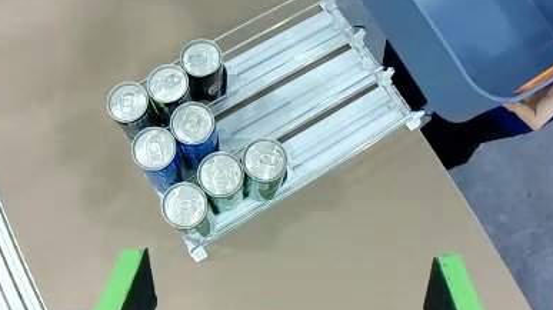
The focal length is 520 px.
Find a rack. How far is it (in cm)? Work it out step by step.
Position in the image: (309, 87)
Endpoints: (216, 39), (306, 184)
Apparent size = sqrt((306 - 216)^2 + (184 - 39)^2) = 171 px
Real size ≈ 26.1 cm
Distance from the camera = focal length * real size / apparent size = 520 * 26.1 / 171 = 79.4 cm
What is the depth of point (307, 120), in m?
0.738
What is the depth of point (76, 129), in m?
0.720
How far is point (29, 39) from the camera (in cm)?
76.0
